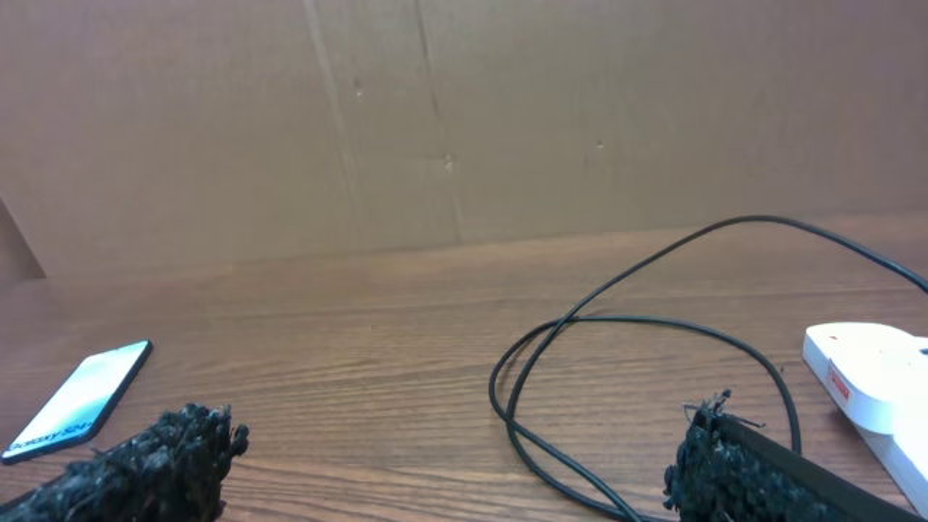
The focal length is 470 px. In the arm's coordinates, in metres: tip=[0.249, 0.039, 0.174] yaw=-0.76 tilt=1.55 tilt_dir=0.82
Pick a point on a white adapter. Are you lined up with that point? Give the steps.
White adapter: at (864, 357)
Going straight down, the gripper lands: below the image
Error right in the image ~ 0.221 m
Error up in the image ~ 0.159 m
Image right, in the arm's axes = (cos(yaw), sin(yaw)) = (cos(-0.76), sin(-0.76)) = (0.725, -0.689)
Image up, in the arm's axes = (-sin(yaw), cos(yaw)) = (0.689, 0.725)
Move = error right * image right + error up * image up = 0.221 * (0.725, -0.689) + 0.159 * (0.689, 0.725) = (0.270, -0.037) m
Target = tip + move = (0.249, 0.039) + (0.270, -0.037) = (0.519, 0.002) m
Length of the move = sqrt(0.270**2 + (-0.037)**2) = 0.273 m
Lined up (within 0.02 m)? 0.273 >= 0.02, so no
